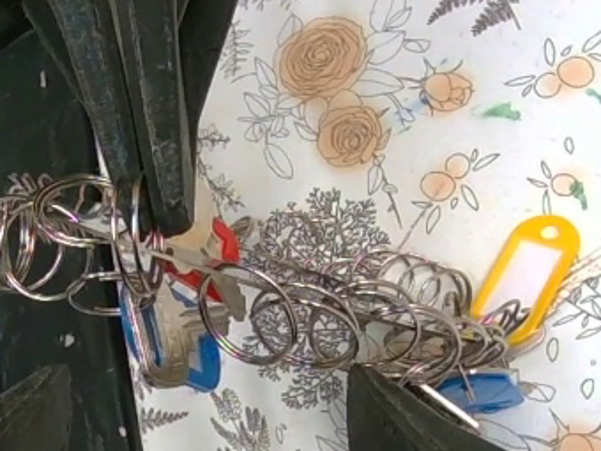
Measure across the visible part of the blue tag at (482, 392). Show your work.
Real span ≈ 2.3 cm
Edge pixels: (445, 399), (519, 387)
Span in pixels = √((519 - 445)² + (399 - 387)²) = 75 px
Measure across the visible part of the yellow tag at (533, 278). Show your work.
Real span ≈ 2.2 cm
Edge pixels: (497, 258), (557, 292)
Span in pixels = √((557 - 497)² + (292 - 258)²) = 69 px
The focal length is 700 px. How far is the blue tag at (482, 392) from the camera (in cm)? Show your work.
Depth = focal length · real span / span in pixels = 700 · 2.3 / 75 = 21.5 cm
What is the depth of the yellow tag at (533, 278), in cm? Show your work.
Depth = focal length · real span / span in pixels = 700 · 2.2 / 69 = 22.3 cm
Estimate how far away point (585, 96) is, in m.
0.24
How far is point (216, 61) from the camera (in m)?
0.15
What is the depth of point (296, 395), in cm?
25.6
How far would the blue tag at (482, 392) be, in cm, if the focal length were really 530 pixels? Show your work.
Depth = focal length · real span / span in pixels = 530 · 2.3 / 75 = 16.3 cm
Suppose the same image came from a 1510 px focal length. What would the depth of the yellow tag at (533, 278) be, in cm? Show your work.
Depth = focal length · real span / span in pixels = 1510 · 2.2 / 69 = 48.1 cm
